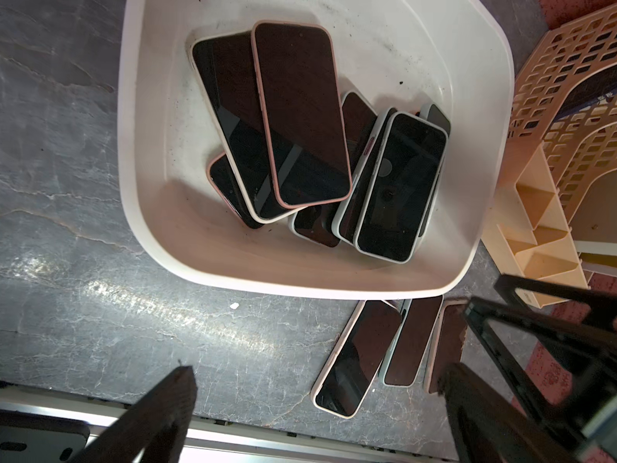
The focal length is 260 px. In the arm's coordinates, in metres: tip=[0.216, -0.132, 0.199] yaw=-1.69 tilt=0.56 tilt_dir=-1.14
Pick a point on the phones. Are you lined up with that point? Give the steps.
Phones: at (300, 117)
Where the gripper would land: (253, 282)
Error right in the picture: about 0.059 m
Error up in the picture: about 0.116 m
Picture right, in the arm's axes = (cos(yaw), sin(yaw)) = (cos(-1.69), sin(-1.69)) = (-0.119, -0.993)
Picture up, in the arm's axes = (-sin(yaw), cos(yaw)) = (0.993, -0.119)
Move = error right * picture right + error up * picture up = 0.059 * (-0.119, -0.993) + 0.116 * (0.993, -0.119) = (0.108, -0.072) m
Target = tip + move = (0.216, -0.132) + (0.108, -0.072) = (0.324, -0.204) m
Length of the move = sqrt(0.108^2 + (-0.072)^2) = 0.130 m
Lined up (within 0.02 m)? 0.130 >= 0.02, so no
